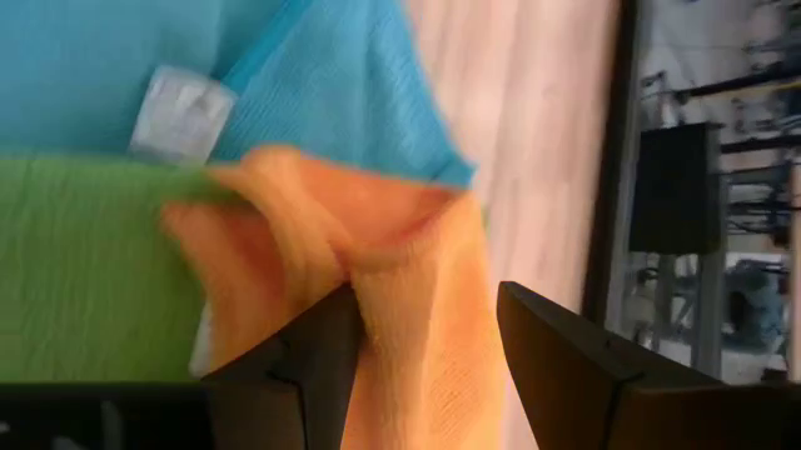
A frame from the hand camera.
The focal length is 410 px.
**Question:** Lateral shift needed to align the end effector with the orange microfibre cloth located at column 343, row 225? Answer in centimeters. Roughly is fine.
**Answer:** left: 3 centimeters

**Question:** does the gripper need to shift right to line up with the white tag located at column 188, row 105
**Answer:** no

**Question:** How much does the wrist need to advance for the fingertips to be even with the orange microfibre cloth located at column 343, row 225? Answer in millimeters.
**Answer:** ~16 millimeters

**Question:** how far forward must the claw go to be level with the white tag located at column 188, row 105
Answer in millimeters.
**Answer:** ~14 millimeters

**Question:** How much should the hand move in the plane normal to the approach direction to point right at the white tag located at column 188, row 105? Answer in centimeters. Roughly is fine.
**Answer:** left: 6 centimeters; up: 5 centimeters

